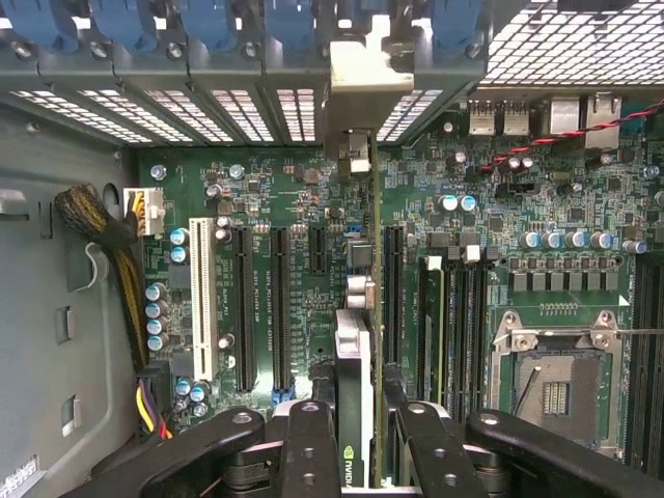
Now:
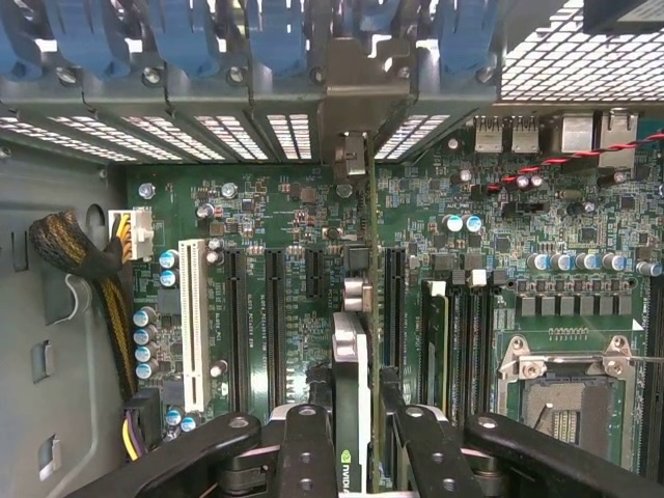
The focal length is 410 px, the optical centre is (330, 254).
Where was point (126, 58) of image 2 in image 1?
[153, 33]
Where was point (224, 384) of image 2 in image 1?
[231, 357]
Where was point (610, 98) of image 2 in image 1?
[594, 81]
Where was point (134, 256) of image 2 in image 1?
[147, 232]
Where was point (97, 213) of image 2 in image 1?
[111, 192]
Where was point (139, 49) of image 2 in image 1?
[163, 26]
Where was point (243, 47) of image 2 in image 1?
[256, 25]
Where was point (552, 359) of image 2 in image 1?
[543, 332]
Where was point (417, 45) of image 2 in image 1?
[412, 24]
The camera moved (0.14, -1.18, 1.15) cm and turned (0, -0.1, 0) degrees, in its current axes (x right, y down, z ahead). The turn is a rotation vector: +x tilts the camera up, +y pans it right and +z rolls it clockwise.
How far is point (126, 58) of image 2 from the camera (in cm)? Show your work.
Match in image 1: (153, 33)
Lens distortion: small
Without the rotation = (153, 33) rotated by (0, 0.1, 0) degrees = (154, 33)
Shift in x = 154 - 126 = 28 px
Pixels from centre = 154 - 330 = -176 px
Depth = (focal length × move right - pixels from centre × move ahead) / shift = (410 × 0.14 - (-176) × 1.15) / 28 = (57.4 - (-202.4)) / 28 = 259.8 / 28 = 9.3 cm
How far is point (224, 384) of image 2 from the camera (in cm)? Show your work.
Match in image 1: (231, 357)
Lens distortion: small
Without the rotation = (231, 357) rotated by (0, 0.1, 0) degrees = (232, 357)
Shift in y = 357 - 384 = -27 px
Pixels from centre = 357 - 254 = 103 px
Depth = (focal length × move down - pixels from centre × move ahead) / shift = (410 × (-1.18) - 103 × 1.15) / (-27) = (-483.8 - 118.45) / (-27) = -602.25 / (-27) = 22.3 cm
